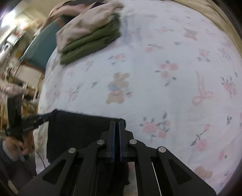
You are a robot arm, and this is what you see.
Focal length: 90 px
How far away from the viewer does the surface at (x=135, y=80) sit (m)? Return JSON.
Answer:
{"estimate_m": 0.184}
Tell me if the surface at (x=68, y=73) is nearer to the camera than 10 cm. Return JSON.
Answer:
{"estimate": false}
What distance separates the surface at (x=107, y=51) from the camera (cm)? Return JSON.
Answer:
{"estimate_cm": 25.4}
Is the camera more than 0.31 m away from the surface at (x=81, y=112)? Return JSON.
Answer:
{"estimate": false}
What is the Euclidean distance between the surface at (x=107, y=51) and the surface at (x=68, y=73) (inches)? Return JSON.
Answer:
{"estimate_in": 6.7}
